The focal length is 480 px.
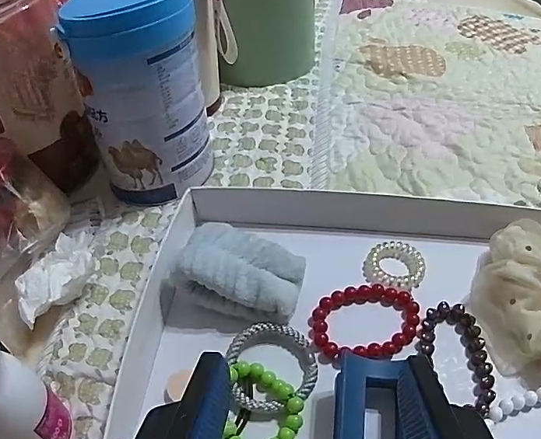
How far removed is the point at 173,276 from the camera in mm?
302

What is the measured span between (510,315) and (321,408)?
135 mm

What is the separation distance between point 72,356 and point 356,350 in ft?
0.615

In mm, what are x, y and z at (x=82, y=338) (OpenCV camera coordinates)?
(-132, 80, 308)

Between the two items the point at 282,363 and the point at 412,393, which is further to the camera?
the point at 282,363

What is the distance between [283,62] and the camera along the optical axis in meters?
0.515

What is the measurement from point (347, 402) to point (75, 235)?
10.29 inches

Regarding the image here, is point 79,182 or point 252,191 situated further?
point 79,182

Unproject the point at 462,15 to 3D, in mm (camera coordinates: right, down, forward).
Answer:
(301, -335, 680)

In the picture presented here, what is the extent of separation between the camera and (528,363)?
0.264 meters

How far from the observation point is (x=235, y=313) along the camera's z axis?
0.303 metres

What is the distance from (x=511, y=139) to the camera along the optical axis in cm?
44.0

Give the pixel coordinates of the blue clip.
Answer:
[370,425]

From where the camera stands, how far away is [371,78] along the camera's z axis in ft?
1.728

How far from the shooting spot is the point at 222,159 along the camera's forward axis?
17.13 inches

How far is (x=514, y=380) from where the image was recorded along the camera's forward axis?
0.261m

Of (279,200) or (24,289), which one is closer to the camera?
(24,289)

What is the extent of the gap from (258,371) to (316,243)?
11.4 cm
